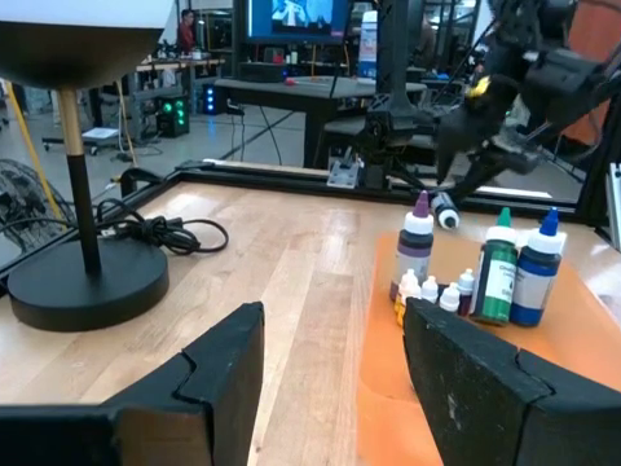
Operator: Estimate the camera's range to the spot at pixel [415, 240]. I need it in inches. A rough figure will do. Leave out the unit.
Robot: 16
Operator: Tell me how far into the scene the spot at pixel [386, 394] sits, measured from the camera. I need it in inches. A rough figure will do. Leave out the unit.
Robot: 13
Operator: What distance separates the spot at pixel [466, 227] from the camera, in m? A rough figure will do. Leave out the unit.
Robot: 0.67
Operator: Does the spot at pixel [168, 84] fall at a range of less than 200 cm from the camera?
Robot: No.
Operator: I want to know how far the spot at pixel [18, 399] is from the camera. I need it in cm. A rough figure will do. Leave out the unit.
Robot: 29
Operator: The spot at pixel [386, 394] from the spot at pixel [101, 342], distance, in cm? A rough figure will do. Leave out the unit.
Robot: 25
